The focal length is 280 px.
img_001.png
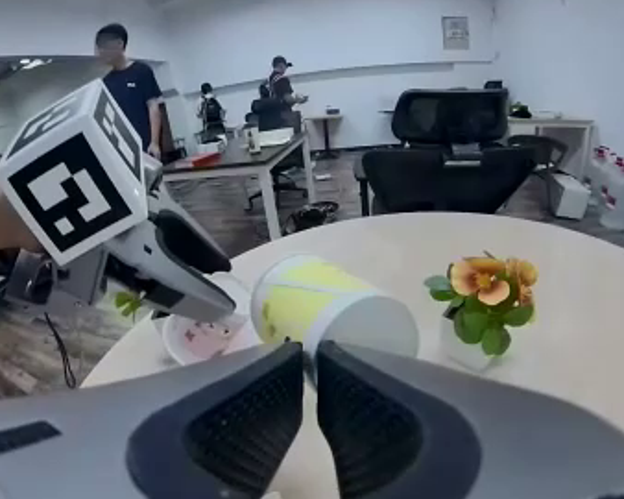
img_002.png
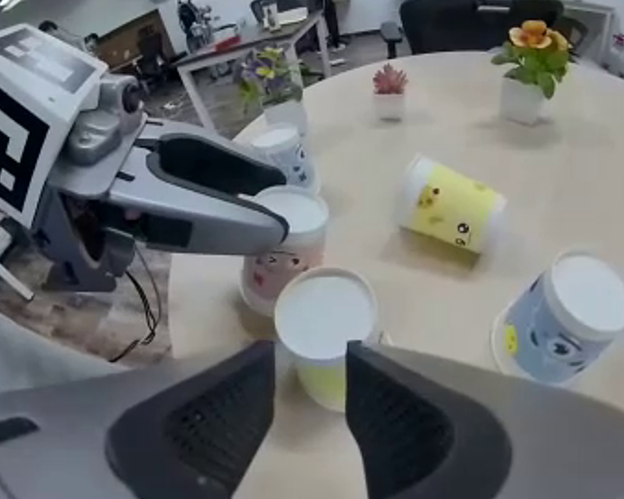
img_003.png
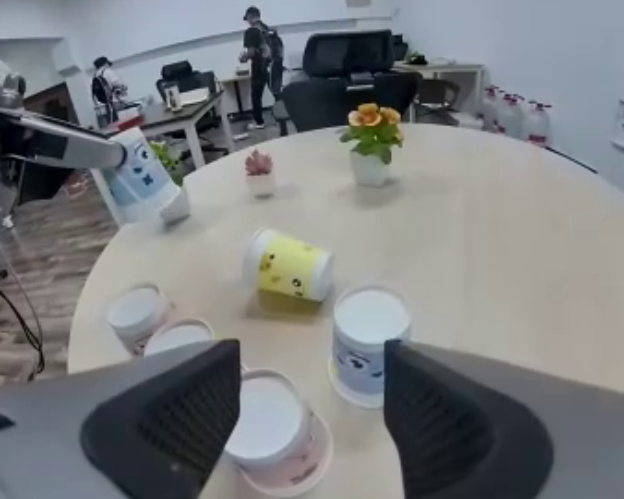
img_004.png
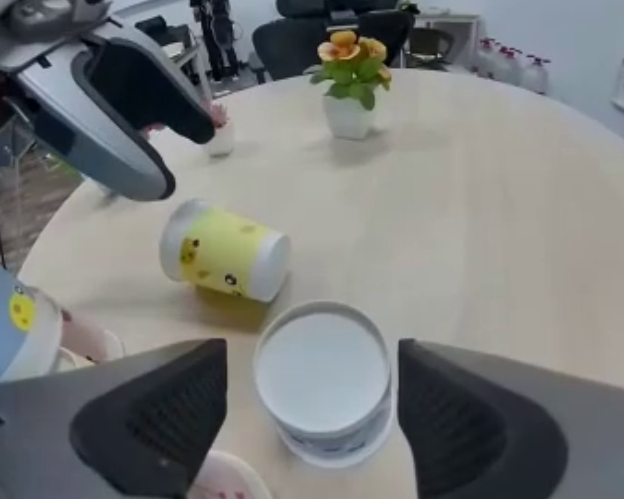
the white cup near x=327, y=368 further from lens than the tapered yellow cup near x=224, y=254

Nope.

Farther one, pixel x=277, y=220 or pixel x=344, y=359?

Pixel x=277, y=220.

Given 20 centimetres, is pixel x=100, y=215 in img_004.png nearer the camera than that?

Nope.

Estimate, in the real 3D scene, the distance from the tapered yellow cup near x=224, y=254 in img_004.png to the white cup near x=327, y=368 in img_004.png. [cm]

Roughly 11.5 centimetres.

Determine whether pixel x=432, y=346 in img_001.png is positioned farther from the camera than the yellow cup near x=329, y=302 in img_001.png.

Yep.

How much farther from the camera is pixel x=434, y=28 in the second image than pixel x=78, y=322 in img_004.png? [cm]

47.2 centimetres.

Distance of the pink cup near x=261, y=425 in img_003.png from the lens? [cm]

Roughly 13.7 centimetres.

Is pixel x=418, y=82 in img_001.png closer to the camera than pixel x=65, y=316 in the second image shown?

Nope.

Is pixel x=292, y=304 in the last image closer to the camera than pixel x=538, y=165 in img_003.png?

Yep.

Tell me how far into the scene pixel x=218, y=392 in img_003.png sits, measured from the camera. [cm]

Roughly 8.8 centimetres.

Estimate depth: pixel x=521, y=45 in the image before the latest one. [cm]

Roughly 185.6 centimetres.

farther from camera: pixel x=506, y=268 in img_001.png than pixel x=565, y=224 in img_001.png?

Nope.

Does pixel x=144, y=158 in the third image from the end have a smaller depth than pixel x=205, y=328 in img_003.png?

Yep.

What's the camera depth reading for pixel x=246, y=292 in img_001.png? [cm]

Roughly 27.3 centimetres.

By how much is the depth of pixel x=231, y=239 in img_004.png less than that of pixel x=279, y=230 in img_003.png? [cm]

23.8 centimetres.

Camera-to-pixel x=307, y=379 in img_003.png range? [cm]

Roughly 24.3 centimetres.

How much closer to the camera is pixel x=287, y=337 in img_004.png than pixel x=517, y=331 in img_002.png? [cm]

3.6 centimetres.

